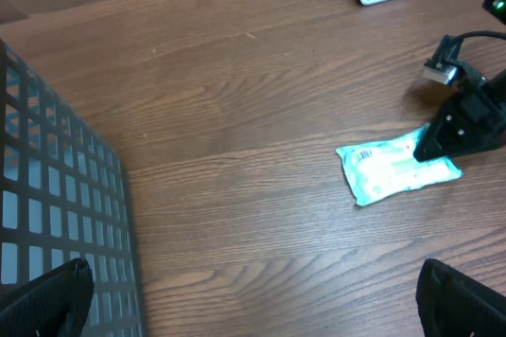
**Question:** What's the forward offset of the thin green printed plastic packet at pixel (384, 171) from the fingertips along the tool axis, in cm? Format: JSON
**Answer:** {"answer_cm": 28.8}

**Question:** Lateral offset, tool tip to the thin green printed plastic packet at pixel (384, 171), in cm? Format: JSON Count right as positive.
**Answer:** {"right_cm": 17.7}

